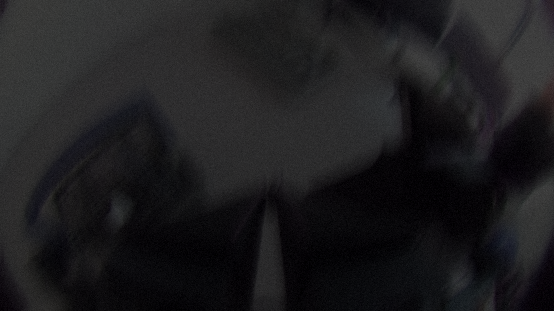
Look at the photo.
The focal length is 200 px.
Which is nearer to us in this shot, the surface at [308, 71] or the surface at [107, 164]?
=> the surface at [107, 164]
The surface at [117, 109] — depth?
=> 13.4 cm
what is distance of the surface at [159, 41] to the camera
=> 48.6 cm
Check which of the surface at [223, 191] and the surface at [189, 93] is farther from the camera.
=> the surface at [189, 93]
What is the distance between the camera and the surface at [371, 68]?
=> 65.1 cm
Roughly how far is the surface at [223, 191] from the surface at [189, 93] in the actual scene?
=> 23.9 cm
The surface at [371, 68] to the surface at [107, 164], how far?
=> 82.2 cm
